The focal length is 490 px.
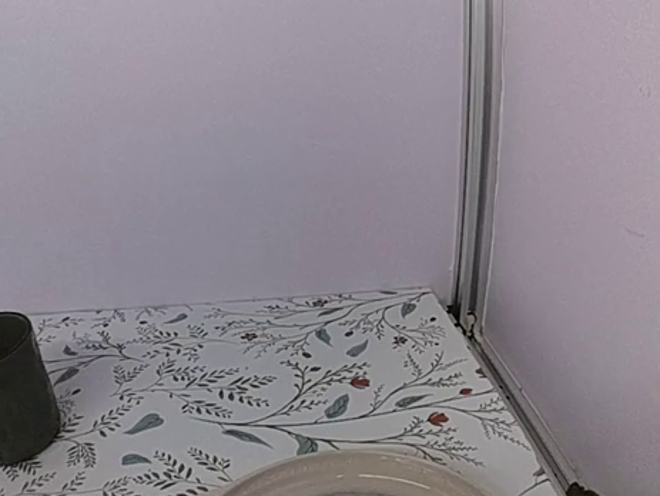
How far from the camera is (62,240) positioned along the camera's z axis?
48.4cm

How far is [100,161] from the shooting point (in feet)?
1.51

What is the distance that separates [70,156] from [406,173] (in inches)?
13.91

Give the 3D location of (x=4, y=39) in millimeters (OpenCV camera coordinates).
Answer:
(-339, -222, 400)

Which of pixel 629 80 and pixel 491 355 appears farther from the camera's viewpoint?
pixel 491 355

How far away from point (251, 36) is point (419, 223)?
0.856ft

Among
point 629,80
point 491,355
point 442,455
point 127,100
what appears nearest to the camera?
point 629,80

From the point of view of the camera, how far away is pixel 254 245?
1.672 feet

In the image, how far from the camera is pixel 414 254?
0.53 meters

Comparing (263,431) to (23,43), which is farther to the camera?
(23,43)

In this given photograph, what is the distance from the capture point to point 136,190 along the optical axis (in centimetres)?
47.6

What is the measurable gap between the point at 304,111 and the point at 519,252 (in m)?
0.25

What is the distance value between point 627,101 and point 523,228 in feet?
0.59

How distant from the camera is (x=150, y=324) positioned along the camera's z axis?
48.5 cm

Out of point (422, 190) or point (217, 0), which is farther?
point (422, 190)

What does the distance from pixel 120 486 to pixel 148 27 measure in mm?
400

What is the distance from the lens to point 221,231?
1.643 feet

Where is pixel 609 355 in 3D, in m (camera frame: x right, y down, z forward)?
(0.192, 0.072, 0.290)

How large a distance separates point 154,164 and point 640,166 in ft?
1.40

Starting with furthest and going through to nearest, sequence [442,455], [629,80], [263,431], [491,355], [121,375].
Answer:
1. [491,355]
2. [121,375]
3. [263,431]
4. [442,455]
5. [629,80]

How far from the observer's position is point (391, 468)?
26.8cm

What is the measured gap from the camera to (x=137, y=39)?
16.62 inches

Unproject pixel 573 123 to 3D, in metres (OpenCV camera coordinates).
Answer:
(0.179, -0.095, 0.322)
